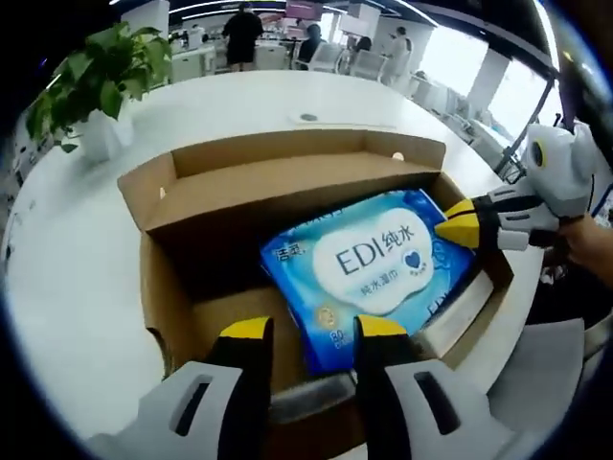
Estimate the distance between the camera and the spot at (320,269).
13.3cm
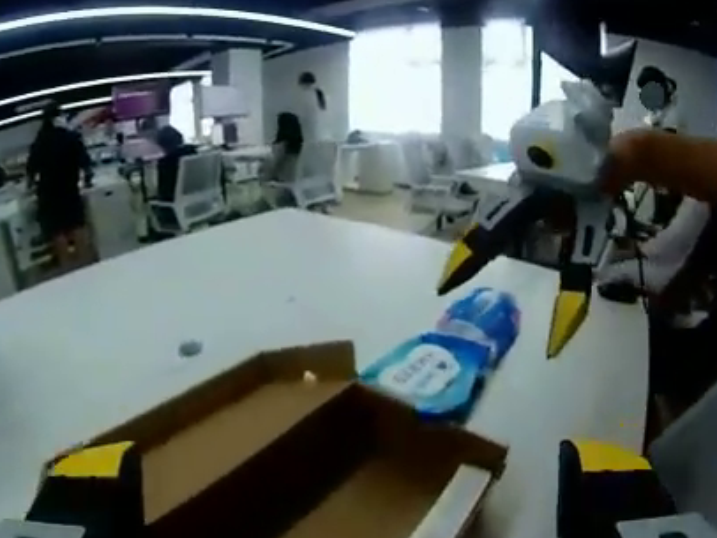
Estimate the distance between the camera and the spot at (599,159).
22.2cm
